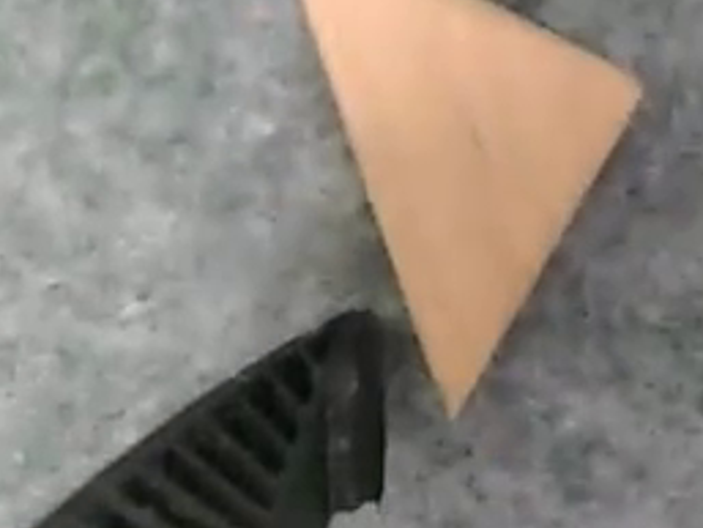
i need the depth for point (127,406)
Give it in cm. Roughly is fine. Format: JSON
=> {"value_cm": 12}
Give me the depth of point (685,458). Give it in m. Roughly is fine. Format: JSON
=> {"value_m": 0.12}
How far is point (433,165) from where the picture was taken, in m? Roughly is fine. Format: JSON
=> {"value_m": 0.11}
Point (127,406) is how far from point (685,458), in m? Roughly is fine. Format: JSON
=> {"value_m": 0.06}
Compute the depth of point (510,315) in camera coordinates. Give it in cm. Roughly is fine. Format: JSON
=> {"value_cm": 11}
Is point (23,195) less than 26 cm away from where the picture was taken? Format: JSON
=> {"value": true}
